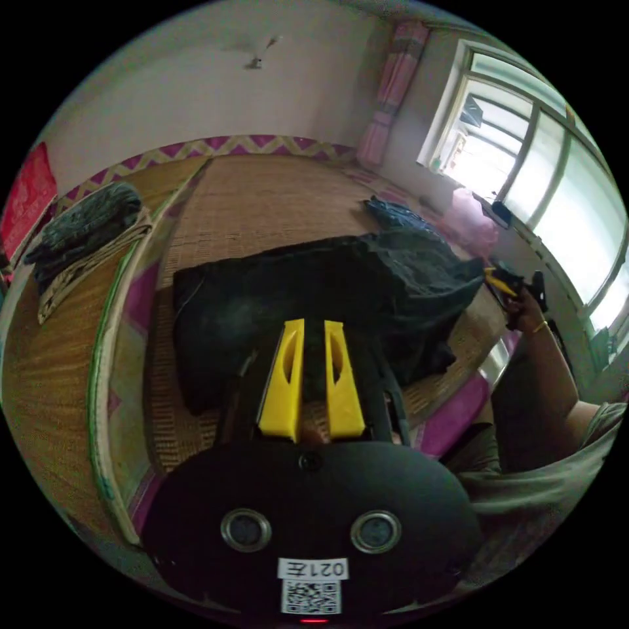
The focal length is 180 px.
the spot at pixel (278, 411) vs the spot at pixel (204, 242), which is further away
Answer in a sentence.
The spot at pixel (204, 242), it's more distant.
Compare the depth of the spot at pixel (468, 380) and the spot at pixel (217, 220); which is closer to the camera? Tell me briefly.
The spot at pixel (468, 380), by the look of it.
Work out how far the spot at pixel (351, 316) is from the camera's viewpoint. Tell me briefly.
About 30.4 centimetres from the camera.
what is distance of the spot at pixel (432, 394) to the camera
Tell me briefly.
26.2 centimetres from the camera.
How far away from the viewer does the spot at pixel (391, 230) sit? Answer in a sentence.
Its depth is about 48.0 centimetres.
